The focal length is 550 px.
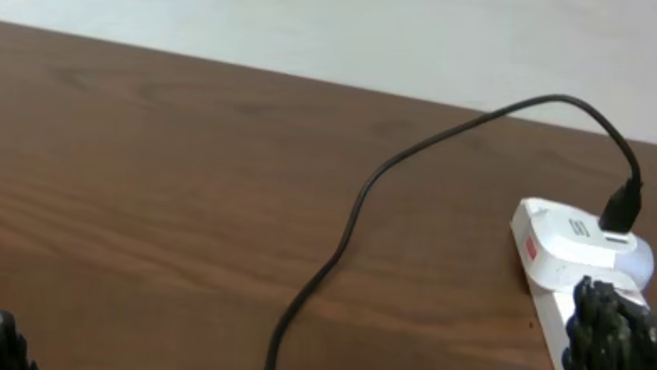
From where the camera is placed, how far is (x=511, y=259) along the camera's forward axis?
40.4 cm

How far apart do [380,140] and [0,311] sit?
0.346m

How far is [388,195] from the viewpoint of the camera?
0.448m

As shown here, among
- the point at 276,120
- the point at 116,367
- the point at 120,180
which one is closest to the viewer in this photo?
the point at 116,367

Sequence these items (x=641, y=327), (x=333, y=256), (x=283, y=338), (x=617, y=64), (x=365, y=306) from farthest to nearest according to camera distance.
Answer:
(x=617, y=64), (x=333, y=256), (x=365, y=306), (x=283, y=338), (x=641, y=327)

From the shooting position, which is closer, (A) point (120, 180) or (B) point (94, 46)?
(A) point (120, 180)

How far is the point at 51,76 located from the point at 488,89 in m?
0.456

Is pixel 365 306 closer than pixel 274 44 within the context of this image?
Yes

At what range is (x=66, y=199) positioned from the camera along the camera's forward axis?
376 millimetres

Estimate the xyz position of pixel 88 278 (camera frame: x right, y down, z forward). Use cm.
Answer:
(-14.5, 5.6, 32.0)

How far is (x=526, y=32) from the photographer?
1.830 feet

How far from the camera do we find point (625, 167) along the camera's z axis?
0.553 meters

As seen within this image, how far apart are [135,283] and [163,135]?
180 millimetres

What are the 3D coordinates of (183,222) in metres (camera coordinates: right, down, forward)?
(-0.102, 0.026, 0.377)

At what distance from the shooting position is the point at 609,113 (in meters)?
0.593

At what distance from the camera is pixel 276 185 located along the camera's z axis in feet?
1.421

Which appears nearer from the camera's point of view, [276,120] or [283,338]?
[283,338]

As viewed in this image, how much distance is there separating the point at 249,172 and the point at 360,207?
0.309 ft

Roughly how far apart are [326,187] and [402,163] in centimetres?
8.6

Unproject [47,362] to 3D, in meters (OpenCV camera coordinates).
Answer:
(-0.143, 0.091, 0.270)

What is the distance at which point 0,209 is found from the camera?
0.357m

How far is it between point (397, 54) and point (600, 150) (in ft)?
0.749

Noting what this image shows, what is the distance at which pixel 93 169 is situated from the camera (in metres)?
0.410
